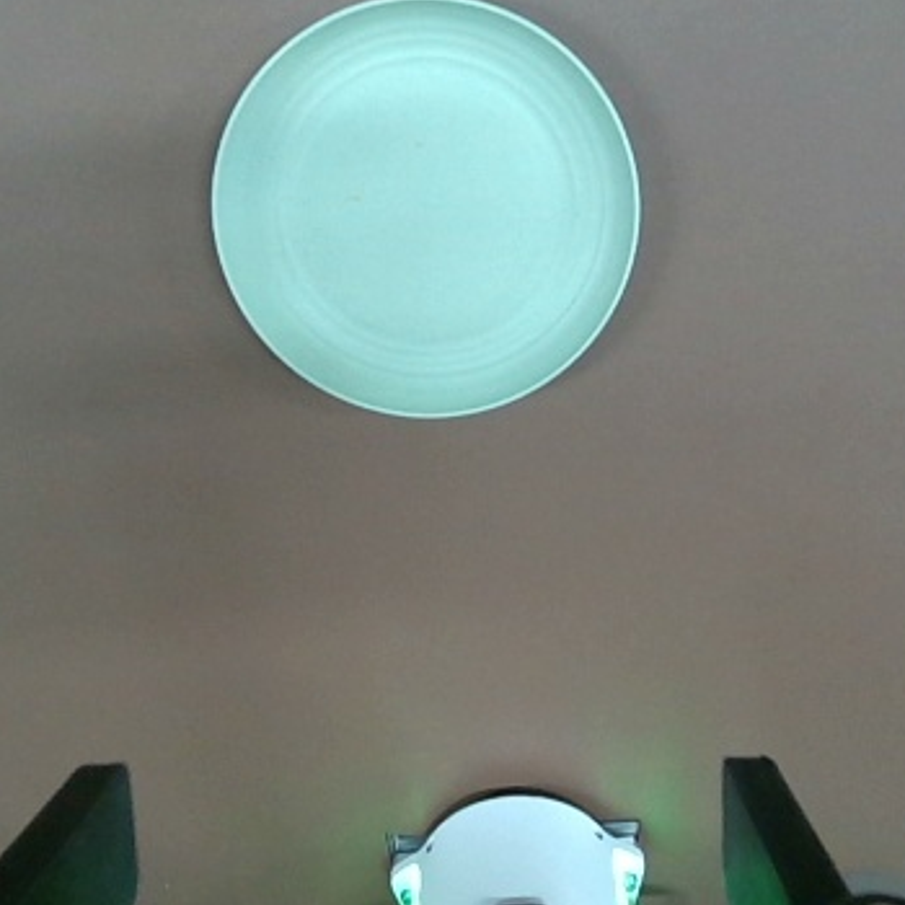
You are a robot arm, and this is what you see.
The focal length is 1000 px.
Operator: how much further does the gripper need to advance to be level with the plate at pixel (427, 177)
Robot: 394 millimetres.
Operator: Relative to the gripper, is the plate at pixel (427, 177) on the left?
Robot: Yes.
